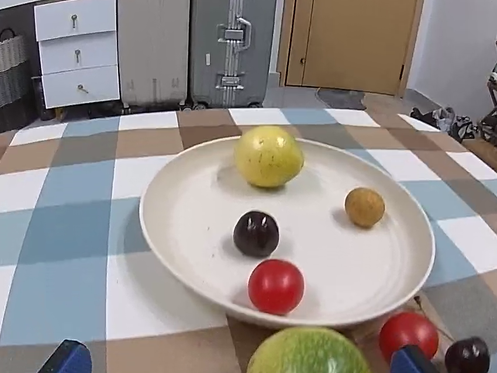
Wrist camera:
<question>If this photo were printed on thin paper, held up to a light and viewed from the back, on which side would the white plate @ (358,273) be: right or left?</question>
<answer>left</answer>
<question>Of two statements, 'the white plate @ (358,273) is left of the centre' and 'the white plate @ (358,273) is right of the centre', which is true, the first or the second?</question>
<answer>the second</answer>
